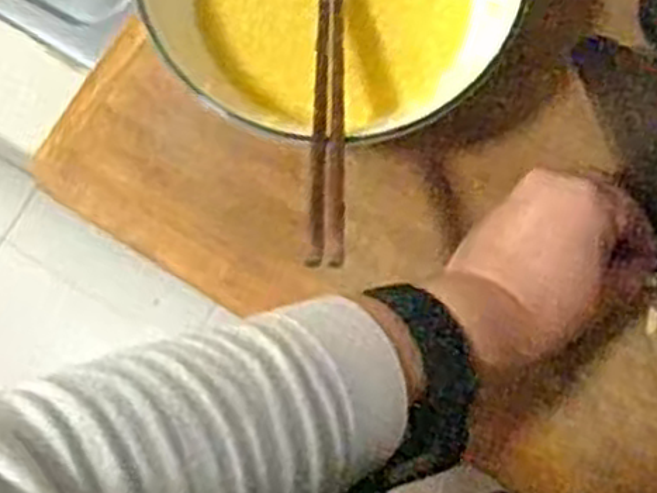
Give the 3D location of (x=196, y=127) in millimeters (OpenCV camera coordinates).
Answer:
(-74, -67, 562)

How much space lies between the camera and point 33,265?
1.470 metres

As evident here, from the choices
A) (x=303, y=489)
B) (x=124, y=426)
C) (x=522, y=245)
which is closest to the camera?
(x=124, y=426)

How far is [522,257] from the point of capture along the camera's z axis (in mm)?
463

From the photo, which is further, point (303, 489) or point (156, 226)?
point (156, 226)

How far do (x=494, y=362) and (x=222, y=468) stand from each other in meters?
0.135

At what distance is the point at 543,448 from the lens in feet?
1.704

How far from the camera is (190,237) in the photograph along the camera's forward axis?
0.552m

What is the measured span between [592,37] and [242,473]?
0.328 metres

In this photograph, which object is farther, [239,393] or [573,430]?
[573,430]

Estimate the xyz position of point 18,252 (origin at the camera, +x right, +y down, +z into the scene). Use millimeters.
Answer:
(-443, 8, 1462)

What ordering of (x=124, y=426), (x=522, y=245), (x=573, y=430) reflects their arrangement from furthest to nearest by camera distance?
(x=573, y=430) > (x=522, y=245) > (x=124, y=426)

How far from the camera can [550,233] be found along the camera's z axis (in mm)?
462

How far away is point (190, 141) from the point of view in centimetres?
56.2

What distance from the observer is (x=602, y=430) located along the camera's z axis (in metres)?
0.517

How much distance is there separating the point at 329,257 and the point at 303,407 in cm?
7.9

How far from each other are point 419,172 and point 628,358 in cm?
15.0

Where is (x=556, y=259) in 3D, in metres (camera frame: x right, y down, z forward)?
(0.105, 0.006, 0.458)

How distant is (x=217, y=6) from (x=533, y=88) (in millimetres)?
179

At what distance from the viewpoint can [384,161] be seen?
0.555 m

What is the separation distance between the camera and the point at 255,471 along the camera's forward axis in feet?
1.178

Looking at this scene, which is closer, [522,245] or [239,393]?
[239,393]

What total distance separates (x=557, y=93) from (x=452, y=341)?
187 mm
